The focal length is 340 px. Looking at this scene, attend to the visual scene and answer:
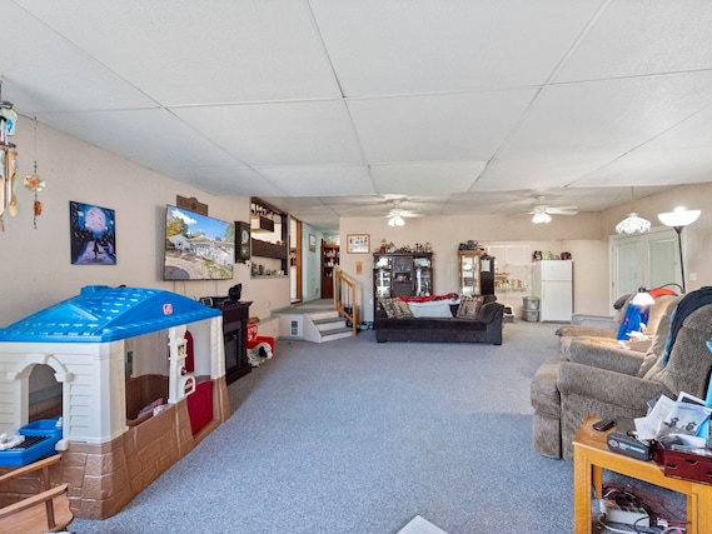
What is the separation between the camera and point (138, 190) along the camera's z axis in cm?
323

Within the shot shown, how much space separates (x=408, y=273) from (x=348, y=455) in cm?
544

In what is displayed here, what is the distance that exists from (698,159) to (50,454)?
5301mm

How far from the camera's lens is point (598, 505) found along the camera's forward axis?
1.71 metres

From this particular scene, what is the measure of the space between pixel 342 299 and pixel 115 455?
6205mm

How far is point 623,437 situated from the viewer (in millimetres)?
1461

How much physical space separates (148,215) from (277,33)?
2536 millimetres

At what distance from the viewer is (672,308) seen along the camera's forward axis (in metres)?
2.50

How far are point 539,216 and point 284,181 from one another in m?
4.34

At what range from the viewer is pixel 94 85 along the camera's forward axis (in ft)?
6.24

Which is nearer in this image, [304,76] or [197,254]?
[304,76]

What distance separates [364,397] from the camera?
3.37 m

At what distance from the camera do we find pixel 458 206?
256 inches

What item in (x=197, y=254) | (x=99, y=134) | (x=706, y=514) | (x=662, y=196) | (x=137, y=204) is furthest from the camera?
(x=662, y=196)

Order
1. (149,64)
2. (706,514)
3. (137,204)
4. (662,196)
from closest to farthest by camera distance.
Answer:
(706,514)
(149,64)
(137,204)
(662,196)

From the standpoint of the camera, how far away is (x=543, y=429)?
2194mm

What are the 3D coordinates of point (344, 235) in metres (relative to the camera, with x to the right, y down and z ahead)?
(-0.24, -0.71, 7.82)

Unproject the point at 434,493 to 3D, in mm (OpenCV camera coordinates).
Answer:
(441, 1256, 1889)

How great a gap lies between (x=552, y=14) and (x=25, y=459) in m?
3.10

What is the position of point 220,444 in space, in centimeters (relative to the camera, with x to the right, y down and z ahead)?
(-97, 128, 252)

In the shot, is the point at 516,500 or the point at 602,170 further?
the point at 602,170

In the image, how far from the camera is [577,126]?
7.78 ft

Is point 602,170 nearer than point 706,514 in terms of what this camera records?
No
